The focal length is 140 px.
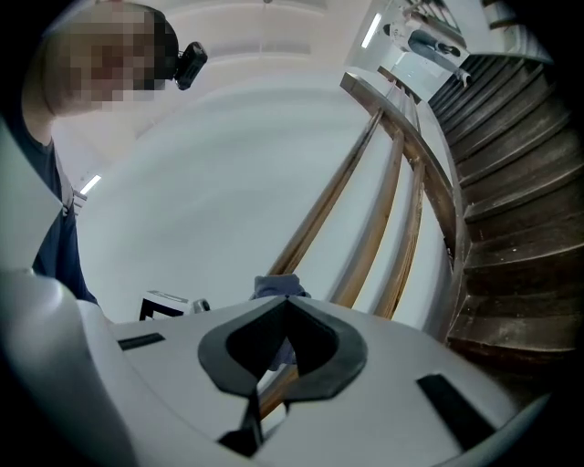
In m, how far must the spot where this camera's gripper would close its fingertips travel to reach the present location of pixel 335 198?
0.345

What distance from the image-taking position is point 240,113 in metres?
0.538

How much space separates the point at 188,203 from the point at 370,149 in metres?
0.886

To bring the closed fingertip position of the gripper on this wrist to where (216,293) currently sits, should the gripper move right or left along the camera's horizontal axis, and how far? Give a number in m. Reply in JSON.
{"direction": "left", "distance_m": 0.216}

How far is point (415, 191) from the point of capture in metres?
0.520

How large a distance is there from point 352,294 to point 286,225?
0.930ft

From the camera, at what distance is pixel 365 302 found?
16.13 inches

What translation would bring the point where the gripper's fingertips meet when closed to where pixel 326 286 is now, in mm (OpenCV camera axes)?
(117, 128, 315)

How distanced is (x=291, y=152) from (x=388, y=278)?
621 mm

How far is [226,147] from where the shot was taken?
0.479 m

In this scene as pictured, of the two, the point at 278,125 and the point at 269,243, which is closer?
the point at 269,243

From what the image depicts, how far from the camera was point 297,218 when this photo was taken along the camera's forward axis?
456mm

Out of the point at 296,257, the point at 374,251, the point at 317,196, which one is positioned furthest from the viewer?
the point at 317,196

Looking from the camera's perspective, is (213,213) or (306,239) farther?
(213,213)

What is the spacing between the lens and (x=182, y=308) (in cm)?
10.5

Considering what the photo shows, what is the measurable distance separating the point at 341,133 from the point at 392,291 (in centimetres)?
75.5

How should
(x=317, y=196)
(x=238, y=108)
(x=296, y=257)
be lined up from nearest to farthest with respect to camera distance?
(x=296, y=257), (x=317, y=196), (x=238, y=108)

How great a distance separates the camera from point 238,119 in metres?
0.525

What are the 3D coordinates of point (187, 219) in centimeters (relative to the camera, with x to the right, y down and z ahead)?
(-34.7, -3.9, 39.2)

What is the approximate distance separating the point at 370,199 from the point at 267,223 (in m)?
0.446

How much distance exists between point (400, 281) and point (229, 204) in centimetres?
63.4

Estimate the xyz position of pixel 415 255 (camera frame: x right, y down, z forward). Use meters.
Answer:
(0.573, 0.115, 0.510)

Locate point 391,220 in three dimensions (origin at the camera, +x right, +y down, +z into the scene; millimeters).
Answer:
(434, -47, 525)

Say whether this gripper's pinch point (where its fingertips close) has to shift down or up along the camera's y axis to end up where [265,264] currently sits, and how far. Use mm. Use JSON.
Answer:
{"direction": "down", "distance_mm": 48}

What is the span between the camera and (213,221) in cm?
40.7

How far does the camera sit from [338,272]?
0.443 meters

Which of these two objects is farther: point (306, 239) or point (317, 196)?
point (317, 196)
